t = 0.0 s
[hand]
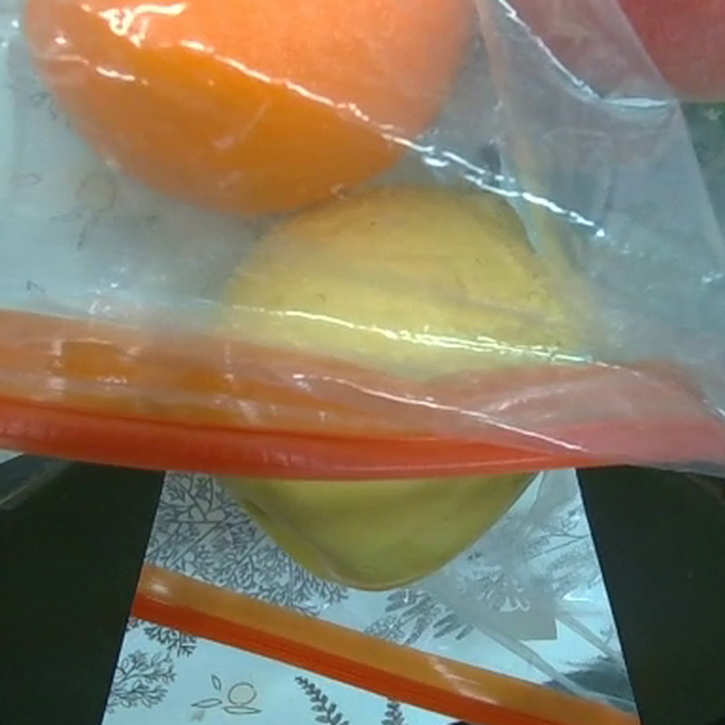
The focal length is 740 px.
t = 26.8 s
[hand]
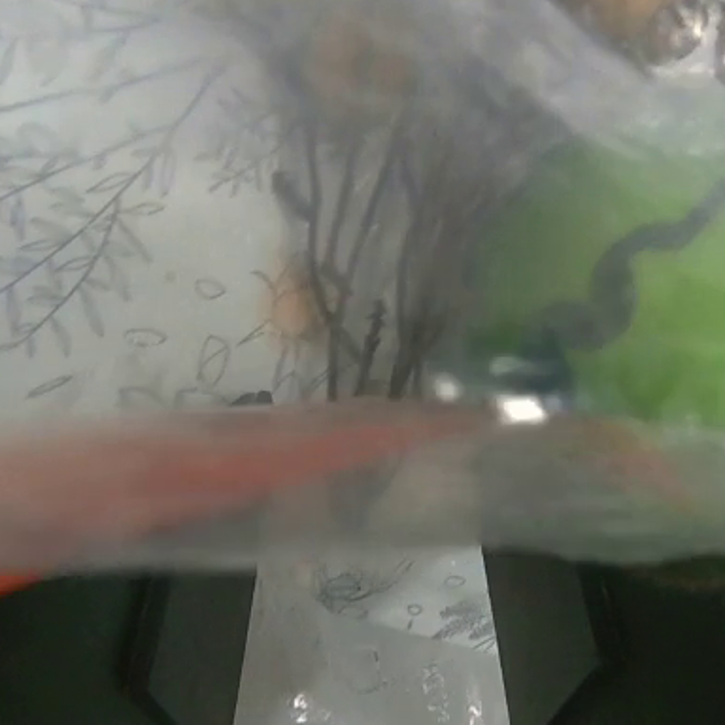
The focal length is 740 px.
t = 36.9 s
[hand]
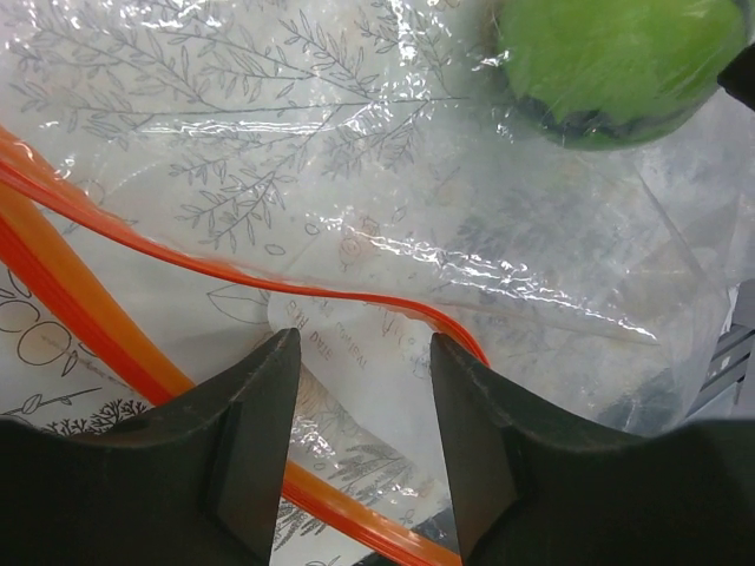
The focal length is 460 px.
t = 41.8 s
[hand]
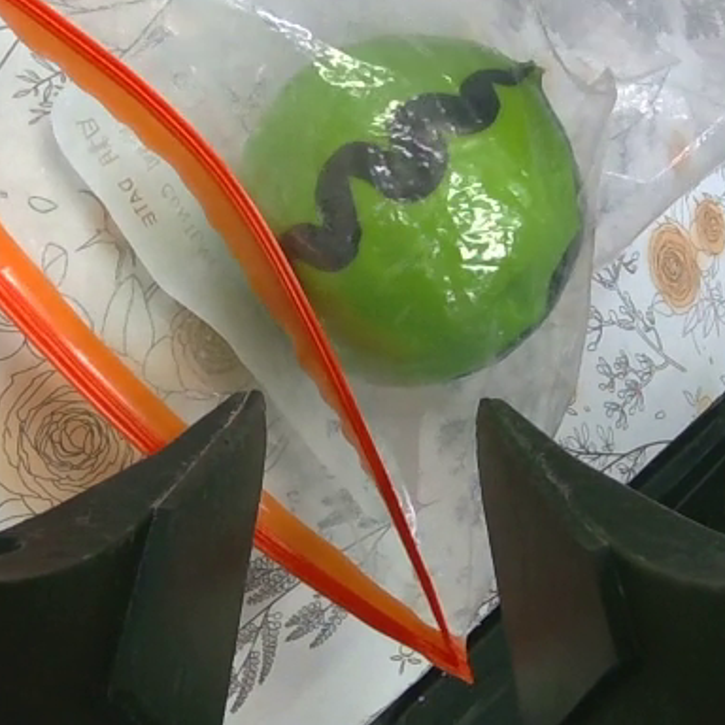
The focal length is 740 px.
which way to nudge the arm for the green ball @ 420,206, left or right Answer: right
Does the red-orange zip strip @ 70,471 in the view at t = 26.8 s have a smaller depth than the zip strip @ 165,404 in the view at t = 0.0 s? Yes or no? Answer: no
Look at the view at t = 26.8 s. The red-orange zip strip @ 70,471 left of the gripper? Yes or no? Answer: yes
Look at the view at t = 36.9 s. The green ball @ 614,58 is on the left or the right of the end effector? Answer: right
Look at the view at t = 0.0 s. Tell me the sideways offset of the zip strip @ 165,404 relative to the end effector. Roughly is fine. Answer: left by 3 centimeters
